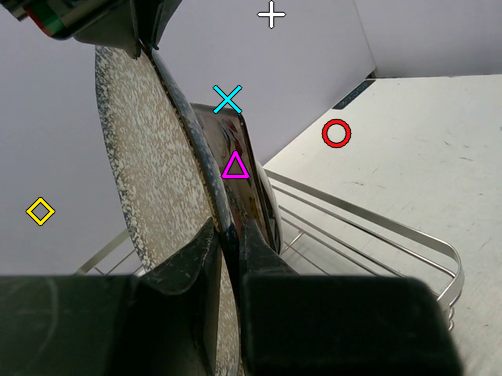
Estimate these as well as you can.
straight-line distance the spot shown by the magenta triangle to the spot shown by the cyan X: 30 centimeters
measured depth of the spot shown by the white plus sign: 57 centimeters
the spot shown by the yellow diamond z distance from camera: 49 centimeters
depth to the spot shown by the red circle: 59 centimeters
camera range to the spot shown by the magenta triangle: 32 centimeters
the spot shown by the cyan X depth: 58 centimeters
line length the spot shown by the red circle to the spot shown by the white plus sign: 25 centimeters
